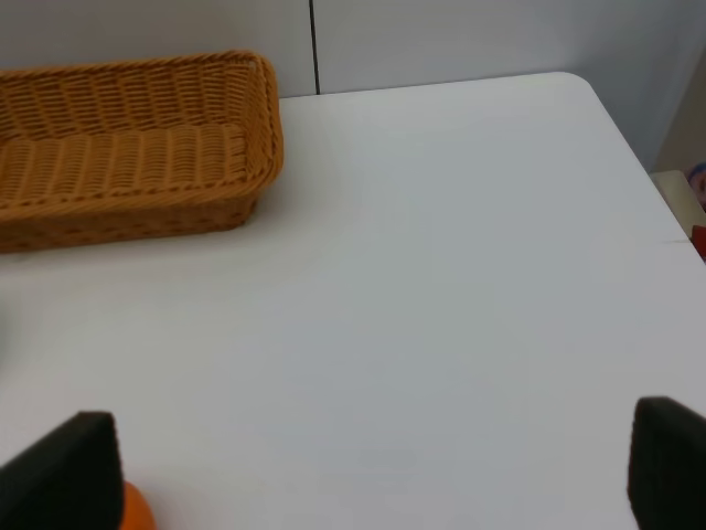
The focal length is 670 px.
Question: Pixel <330, 29> or pixel <180, 268>: which one is farther away from the camera?
Answer: pixel <330, 29>

Question: How much distance separates the camera from pixel <359, 66> (centimetres)?
Answer: 67.4

Question: Can you tell if pixel <639, 422> is closer to the camera than pixel <395, 125>? Write 1 for yes and 0 for no.
Answer: 1

Question: Compute the norm of the vector from pixel <359, 66> to pixel <395, 125>. Use centimetres.
Answer: 7.6

Question: Based on this photo, what's the distance between pixel <330, 29> and pixel <639, 422> (centimetres)?
Answer: 58.8

Question: Distance of pixel <180, 268> relative to pixel <364, 389> (centimetres)?
Answer: 18.1

Question: How far away from the viewer does pixel <241, 183> sit (centimetres)?
Answer: 49.6

Question: how far away is pixel <364, 389> from the camera in this shot
Use centimetres.
Answer: 44.4

